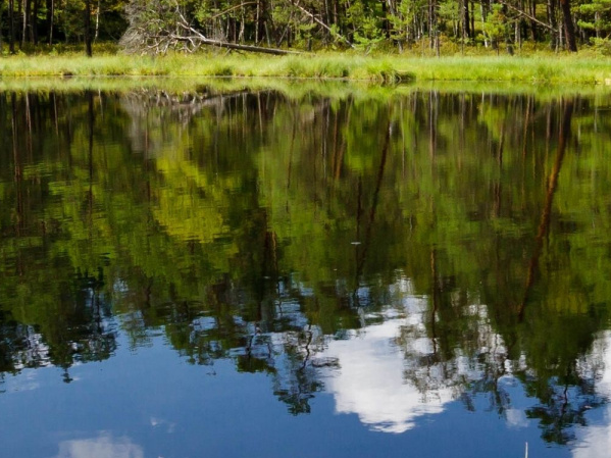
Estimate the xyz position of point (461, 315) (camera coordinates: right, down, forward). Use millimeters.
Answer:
(1233, 666, 8053)

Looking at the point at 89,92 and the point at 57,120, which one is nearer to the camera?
the point at 57,120

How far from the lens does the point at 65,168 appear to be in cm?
1675

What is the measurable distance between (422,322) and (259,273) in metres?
2.29

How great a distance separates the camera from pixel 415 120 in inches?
951

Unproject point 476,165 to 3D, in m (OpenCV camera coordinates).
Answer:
(2.77, -1.03, 16.35)

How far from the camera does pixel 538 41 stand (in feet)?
177

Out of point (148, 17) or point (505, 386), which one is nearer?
point (505, 386)

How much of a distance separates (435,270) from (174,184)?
628cm

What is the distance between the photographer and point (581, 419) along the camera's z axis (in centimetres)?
576

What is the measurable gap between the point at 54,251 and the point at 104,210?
2.32m

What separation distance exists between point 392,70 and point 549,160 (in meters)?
23.1

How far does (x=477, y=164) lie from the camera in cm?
1647

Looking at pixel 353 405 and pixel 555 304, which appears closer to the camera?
pixel 353 405

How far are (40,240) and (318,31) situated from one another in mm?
49899

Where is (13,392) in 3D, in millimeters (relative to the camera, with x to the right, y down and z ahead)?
(-1799, 1000, 6766)

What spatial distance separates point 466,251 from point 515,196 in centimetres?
326

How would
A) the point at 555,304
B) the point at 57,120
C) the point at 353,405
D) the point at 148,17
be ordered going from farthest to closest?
the point at 148,17
the point at 57,120
the point at 555,304
the point at 353,405

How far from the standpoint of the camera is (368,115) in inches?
1020

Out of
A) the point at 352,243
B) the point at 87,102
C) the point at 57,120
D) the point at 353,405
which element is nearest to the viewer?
the point at 353,405

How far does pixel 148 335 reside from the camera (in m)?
7.93

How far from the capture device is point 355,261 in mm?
10201

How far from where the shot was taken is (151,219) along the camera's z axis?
40.8 ft
